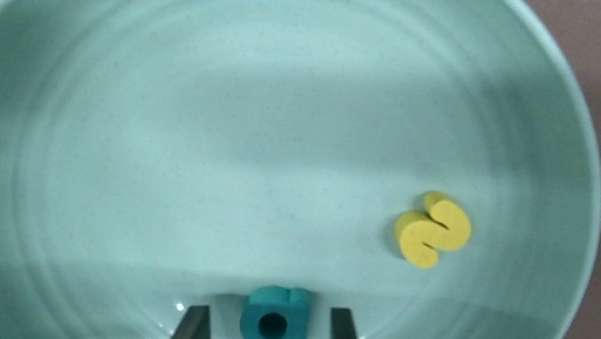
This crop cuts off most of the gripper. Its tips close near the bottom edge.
What two moves in the plane perpendicular to the gripper's axis would put the TCP in line with the green plate seen at column 63, row 97, in inches? 2.4 inches left, then 3.3 inches up
Say the depth of the green plate seen at column 63, row 97. Use inches. 5.3 inches
